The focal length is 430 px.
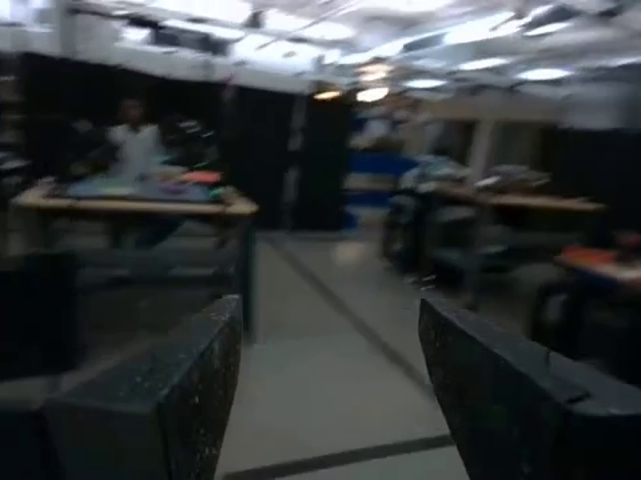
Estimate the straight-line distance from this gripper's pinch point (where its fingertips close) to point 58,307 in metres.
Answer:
2.122

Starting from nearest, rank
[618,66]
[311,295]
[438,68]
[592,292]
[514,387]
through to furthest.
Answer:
[514,387] < [592,292] < [311,295] < [618,66] < [438,68]

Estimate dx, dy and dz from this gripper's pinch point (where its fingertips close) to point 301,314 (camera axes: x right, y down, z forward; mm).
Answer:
(-147, 508, 2966)

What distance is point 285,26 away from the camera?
479.2cm

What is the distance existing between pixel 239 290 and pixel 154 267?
0.715 m

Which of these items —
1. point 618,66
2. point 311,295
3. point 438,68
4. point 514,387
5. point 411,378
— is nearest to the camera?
point 514,387

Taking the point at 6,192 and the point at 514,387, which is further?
the point at 6,192

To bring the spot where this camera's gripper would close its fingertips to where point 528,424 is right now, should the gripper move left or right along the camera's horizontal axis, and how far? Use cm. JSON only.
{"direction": "right", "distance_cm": 2.8}

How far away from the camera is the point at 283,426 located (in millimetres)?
1938

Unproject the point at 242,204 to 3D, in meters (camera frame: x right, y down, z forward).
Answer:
(-0.467, -0.210, 2.556)

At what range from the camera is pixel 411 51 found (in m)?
5.239

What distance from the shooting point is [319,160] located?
5.003m

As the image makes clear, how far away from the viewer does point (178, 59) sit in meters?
4.538

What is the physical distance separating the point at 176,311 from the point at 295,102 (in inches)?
112.08

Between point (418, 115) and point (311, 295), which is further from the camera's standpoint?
point (418, 115)

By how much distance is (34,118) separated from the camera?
2899mm

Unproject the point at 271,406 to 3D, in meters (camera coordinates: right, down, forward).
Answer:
(-0.237, 0.801, 2.062)

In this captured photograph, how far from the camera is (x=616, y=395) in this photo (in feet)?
0.204

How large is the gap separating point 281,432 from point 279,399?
0.237 m

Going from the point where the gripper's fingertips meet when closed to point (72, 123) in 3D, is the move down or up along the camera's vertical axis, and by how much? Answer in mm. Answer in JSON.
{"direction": "up", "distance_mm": 862}

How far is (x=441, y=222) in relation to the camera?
3.937 meters

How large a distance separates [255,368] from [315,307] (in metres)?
0.973

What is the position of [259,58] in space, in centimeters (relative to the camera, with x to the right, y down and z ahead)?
(-68.6, -204.3, 482.0)

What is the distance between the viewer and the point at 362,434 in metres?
1.957

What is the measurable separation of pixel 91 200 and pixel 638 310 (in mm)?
3165

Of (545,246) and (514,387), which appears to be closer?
(514,387)

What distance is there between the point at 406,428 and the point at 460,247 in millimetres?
2105
